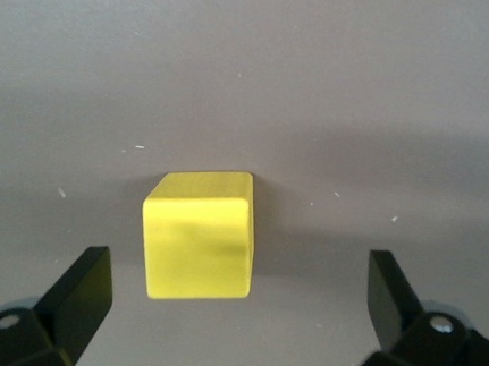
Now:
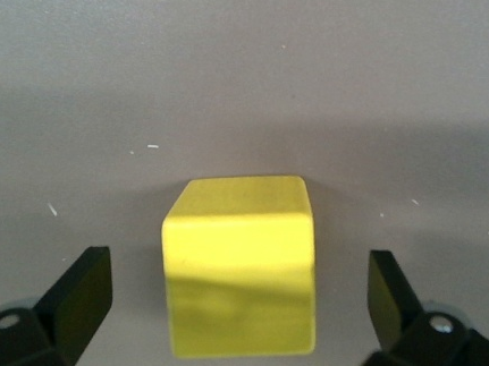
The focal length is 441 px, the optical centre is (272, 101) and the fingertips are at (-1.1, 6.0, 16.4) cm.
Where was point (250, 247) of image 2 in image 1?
[204, 221]
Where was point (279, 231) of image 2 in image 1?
[226, 211]
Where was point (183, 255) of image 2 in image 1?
[156, 226]
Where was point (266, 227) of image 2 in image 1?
[216, 207]
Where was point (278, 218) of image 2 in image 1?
[225, 201]
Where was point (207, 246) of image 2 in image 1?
[174, 220]
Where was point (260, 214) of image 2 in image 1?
[213, 198]
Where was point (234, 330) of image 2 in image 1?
[192, 280]
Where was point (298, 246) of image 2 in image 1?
[238, 222]
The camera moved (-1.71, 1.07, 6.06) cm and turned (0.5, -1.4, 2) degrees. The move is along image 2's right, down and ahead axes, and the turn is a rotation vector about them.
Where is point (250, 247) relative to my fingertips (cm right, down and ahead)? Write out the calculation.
In image 1: (204, 221)
Lens distortion: small
With the camera's turn undone = (204, 221) rotated by (-0.5, 1.4, -2) degrees = (219, 227)
Shift in x = 219 - 250 = -31 px
Pixels from centre = 219 - 272 = -53 px
Depth = (focal length * move right - pixels from centre * move ahead) / shift = (441 * (-1.71) - (-53) * 6.06) / (-31) = (-754.11 - (-321.18)) / (-31) = -432.93 / (-31) = 14.0 cm
Right of the camera = (x - centre x) * depth / focal length = (250 - 272) * 14.0 / 441 = -0.7 cm
Down from the camera = (y - centre y) * depth / focal length = (247 - 101) * 14.0 / 441 = 4.6 cm
From the fingertips = (right, down, depth) - fingertips = (-0.7, 4.6, 14.0) - (-1.1, 6.0, 16.4) = (0.4, -1.4, -2.4) cm
Between the fingers? maybe
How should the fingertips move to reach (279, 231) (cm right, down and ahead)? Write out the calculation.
In image 1: (226, 211)
Lens distortion: small
With the camera's turn undone = (226, 211) rotated by (-0.5, 1.4, -2) degrees = (241, 216)
Shift in x = 241 - 279 = -38 px
Pixels from centre = 241 - 272 = -31 px
Depth = (focal length * move right - pixels from centre * move ahead) / shift = (441 * (-1.71) - (-31) * 6.06) / (-38) = (-754.11 - (-187.86)) / (-38) = -566.25 / (-38) = 14.9 cm
Right of the camera = (x - centre x) * depth / focal length = (279 - 272) * 14.9 / 441 = 0.2 cm
Down from the camera = (y - centre y) * depth / focal length = (231 - 101) * 14.9 / 441 = 4.4 cm
From the fingertips = (right, down, depth) - fingertips = (0.2, 4.4, 14.9) - (-1.1, 6.0, 16.4) = (1.3, -1.6, -1.5) cm
Between the fingers? maybe
